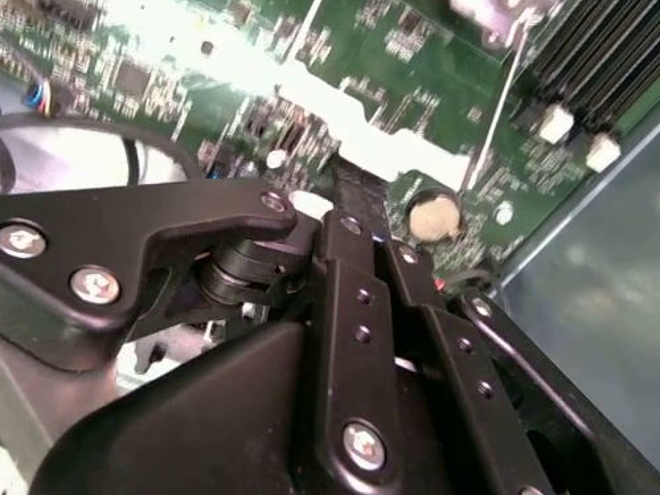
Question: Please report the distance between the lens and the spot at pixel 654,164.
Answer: It's 17.7 cm away.

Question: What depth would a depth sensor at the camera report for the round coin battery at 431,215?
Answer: Somewhere near 20.4 cm.

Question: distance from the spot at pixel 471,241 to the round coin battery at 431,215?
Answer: Estimated: 2.6 cm.

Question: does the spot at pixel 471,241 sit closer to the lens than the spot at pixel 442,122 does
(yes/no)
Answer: No

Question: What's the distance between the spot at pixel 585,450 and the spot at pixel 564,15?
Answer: Approximately 13.3 cm.

